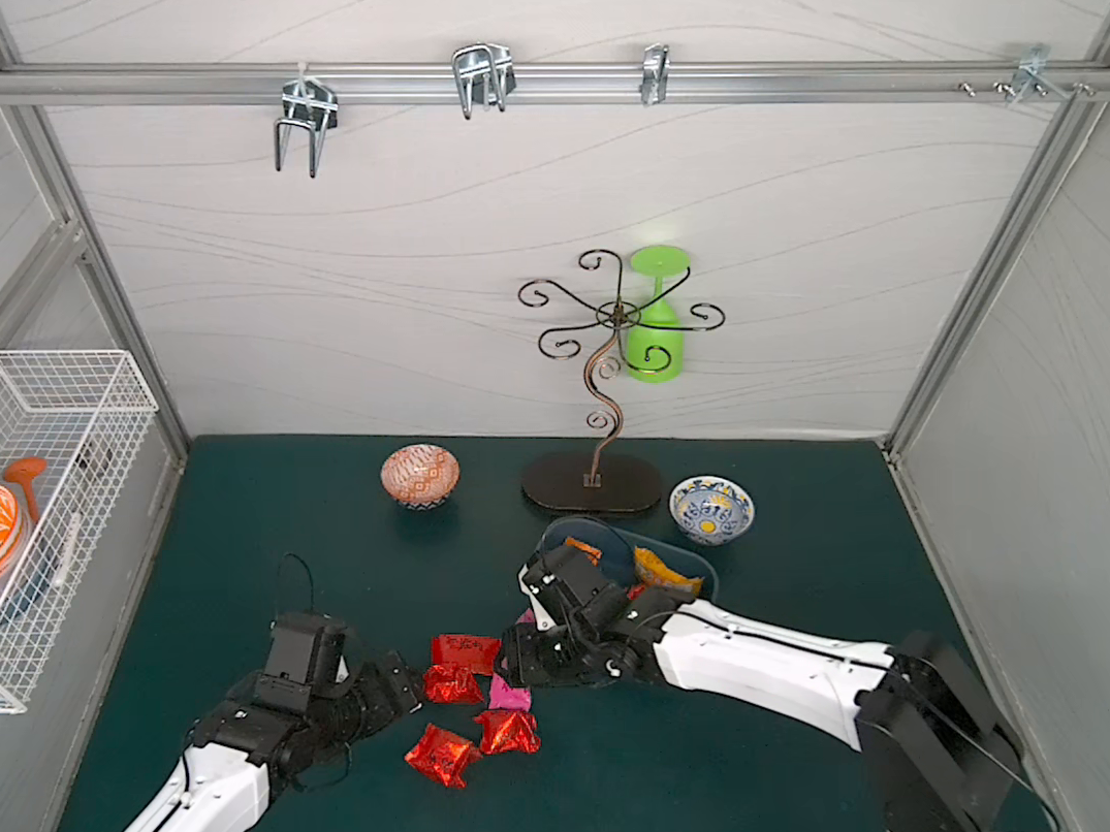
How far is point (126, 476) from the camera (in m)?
0.758
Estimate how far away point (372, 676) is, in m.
0.761
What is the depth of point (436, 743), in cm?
89.7
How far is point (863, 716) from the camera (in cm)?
48.1
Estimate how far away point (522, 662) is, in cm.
78.1
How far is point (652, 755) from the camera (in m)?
0.891
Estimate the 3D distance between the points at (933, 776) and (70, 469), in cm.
71.3
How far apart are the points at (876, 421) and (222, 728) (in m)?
1.094
